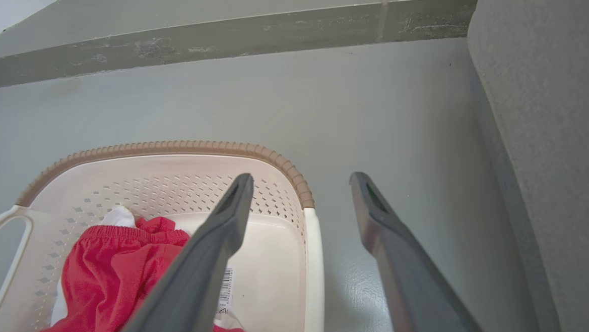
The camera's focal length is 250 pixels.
Judging by eye, the surface at (562, 75) is 6.4 inches from the camera.
From where the picture was taken, the surface at (560, 161) is about 6.6 inches away.
The distance of the surface at (509, 323) from the surface at (563, 62) is about 9.2 inches.
Judging by eye, the surface at (563, 62) is 6.3 inches from the camera.
